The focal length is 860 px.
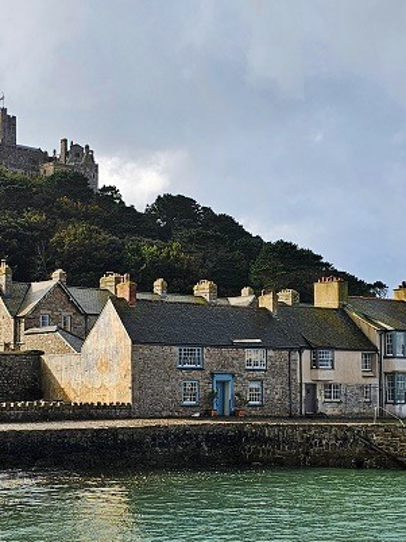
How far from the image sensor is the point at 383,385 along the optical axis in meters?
46.3

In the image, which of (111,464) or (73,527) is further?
(111,464)

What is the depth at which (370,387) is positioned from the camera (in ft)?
151

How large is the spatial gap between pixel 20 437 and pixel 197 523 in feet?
41.4

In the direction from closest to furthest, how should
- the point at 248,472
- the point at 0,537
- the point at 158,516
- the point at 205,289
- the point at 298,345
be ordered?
1. the point at 0,537
2. the point at 158,516
3. the point at 248,472
4. the point at 298,345
5. the point at 205,289

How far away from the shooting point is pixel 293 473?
29528 mm

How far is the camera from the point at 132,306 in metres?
41.5

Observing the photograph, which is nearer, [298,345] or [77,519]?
[77,519]

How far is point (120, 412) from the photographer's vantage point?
38.3 m

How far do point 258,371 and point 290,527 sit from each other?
25.4m

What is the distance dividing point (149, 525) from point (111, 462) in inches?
491

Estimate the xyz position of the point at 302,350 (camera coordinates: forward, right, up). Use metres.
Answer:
(44.10, 5.09, -4.09)

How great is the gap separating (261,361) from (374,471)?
489 inches

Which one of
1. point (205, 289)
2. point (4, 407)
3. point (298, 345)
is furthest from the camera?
point (205, 289)

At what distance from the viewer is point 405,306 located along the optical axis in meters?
50.7

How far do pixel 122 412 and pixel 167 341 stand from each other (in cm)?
405

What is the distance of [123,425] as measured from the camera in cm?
3234

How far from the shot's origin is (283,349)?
142ft

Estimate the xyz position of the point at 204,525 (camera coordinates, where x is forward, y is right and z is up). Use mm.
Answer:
(17593, 29, -5245)

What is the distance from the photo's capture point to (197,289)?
61.0 meters

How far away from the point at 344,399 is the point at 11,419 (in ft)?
59.7

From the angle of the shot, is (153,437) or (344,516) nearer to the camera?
(344,516)

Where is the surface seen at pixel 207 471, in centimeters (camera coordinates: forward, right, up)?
(3016, 14, -706)
